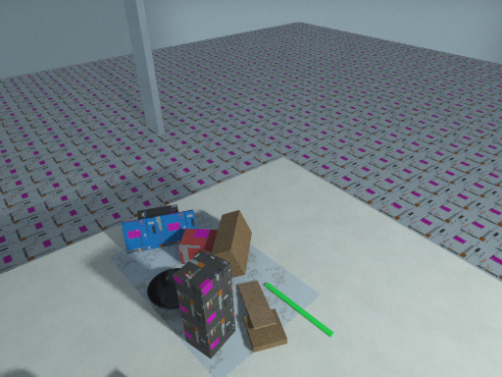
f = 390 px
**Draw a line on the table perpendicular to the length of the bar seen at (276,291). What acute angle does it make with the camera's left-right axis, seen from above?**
42 degrees

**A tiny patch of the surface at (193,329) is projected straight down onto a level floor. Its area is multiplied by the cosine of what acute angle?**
90 degrees

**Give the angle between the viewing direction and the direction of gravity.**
56 degrees

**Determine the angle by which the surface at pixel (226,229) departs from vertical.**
68 degrees

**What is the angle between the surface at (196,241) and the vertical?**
90 degrees

